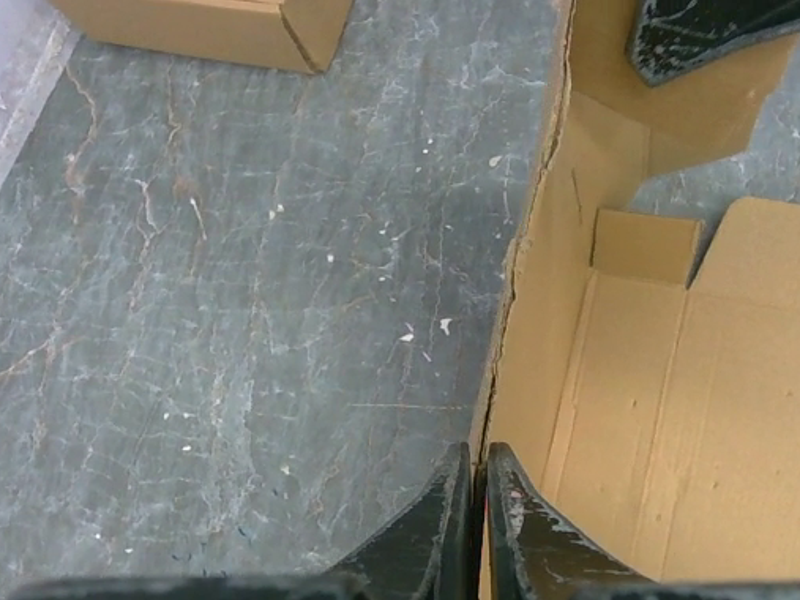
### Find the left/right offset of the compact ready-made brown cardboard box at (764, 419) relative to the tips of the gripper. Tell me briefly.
Something like 6.2 inches right.

